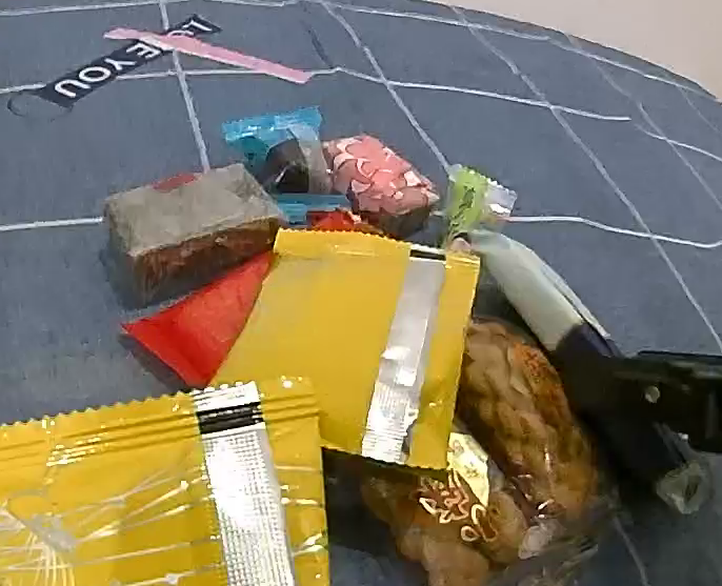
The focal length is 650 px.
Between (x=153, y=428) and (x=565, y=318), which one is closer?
(x=153, y=428)

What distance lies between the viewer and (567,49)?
0.552 m

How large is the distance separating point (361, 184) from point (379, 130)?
0.284 ft

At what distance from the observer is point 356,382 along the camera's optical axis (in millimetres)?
174

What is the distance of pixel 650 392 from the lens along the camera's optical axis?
7.22 inches

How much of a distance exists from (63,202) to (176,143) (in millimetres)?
67

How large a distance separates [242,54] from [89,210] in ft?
0.580

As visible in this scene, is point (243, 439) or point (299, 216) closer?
point (243, 439)

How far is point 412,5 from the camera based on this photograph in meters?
0.518

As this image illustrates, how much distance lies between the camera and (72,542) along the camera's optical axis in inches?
3.36

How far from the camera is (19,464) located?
8.8 cm

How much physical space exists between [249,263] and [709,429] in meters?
0.165

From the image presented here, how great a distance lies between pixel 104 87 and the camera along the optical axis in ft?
1.073

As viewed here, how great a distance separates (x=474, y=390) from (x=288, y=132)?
0.139 metres

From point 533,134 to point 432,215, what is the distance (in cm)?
14.3

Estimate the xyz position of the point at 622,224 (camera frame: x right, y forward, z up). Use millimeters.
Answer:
(155, 359, 47)

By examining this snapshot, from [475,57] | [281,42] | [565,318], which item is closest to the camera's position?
[565,318]

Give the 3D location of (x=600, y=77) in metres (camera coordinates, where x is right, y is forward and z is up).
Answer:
(0.221, 0.529, 0.197)

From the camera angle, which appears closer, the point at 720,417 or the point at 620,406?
the point at 720,417

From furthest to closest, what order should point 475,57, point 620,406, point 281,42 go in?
1. point 475,57
2. point 281,42
3. point 620,406

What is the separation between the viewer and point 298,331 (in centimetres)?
18.7

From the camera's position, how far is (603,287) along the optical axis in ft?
1.014

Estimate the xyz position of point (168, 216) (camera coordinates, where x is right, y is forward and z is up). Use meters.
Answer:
(-0.066, 0.223, 0.029)
